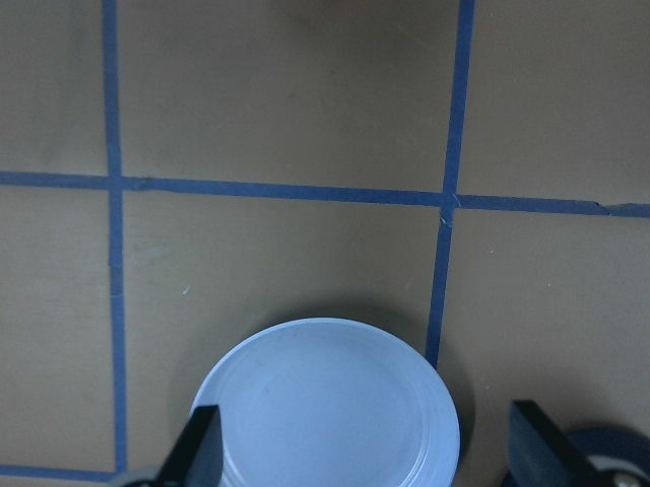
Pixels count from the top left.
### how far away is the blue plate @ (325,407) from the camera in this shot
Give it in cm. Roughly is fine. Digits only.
36

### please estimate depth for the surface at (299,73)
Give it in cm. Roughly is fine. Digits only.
32

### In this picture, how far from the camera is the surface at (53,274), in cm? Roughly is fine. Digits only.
35

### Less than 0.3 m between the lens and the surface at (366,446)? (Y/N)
N

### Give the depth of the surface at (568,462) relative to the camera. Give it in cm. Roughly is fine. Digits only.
11

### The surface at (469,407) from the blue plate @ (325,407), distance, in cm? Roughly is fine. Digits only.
11

